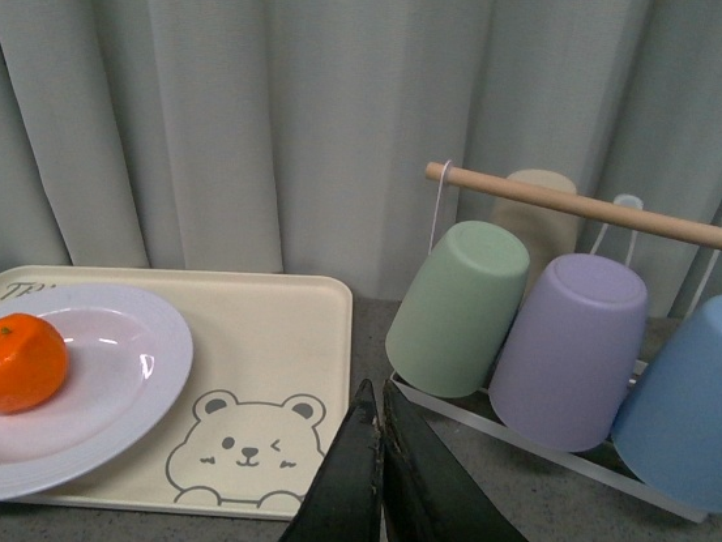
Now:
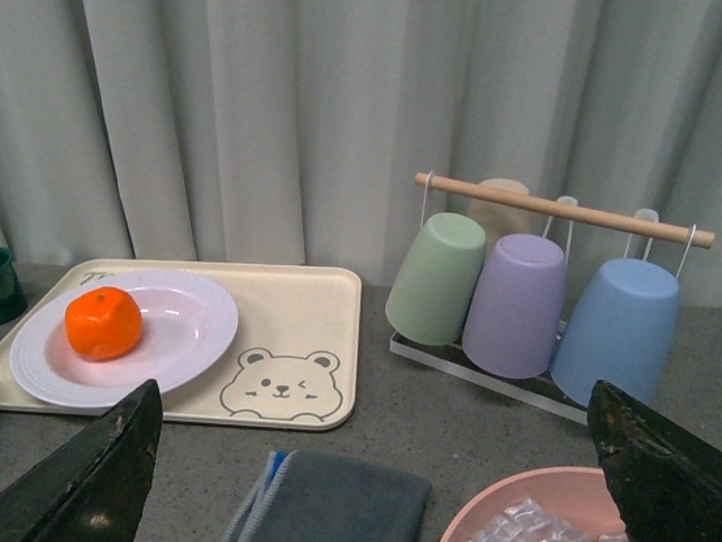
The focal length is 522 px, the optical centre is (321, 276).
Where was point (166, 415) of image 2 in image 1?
[89, 502]
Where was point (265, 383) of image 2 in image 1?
[227, 444]
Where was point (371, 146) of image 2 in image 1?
[365, 127]
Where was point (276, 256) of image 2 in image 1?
[246, 263]
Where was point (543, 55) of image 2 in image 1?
[597, 4]
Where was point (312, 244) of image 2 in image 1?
[291, 246]
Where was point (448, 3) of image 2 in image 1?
out of view
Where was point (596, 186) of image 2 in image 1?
[645, 177]
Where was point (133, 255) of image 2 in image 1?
[69, 260]
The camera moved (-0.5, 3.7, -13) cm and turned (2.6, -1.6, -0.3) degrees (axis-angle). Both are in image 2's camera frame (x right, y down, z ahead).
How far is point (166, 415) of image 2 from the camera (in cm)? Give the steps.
Match in image 1: (89, 502)
Lens distortion: small
With the camera's turn undone = (89, 502) rotated by (-2.6, 1.6, 0.3) degrees = (100, 527)
Shift in y = 527 - 415 = 112 px
Pixels from centre = 527 - 276 = 251 px
Depth = (focal length * move down - pixels from centre * move ahead) / shift = (522 * 3.7 - 251 * (-13)) / 112 = (1931.4 - (-3263)) / 112 = 5194.4 / 112 = 46.4 cm
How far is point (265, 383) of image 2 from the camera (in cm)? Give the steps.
Match in image 1: (227, 444)
Lens distortion: small
With the camera's turn undone = (227, 444) rotated by (-2.6, 1.6, 0.3) degrees = (240, 469)
Shift in y = 469 - 383 = 86 px
Pixels from centre = 469 - 276 = 193 px
Depth = (focal length * move down - pixels from centre * move ahead) / shift = (522 * 3.7 - 193 * (-13)) / 86 = (1931.4 - (-2509)) / 86 = 4440.4 / 86 = 51.6 cm
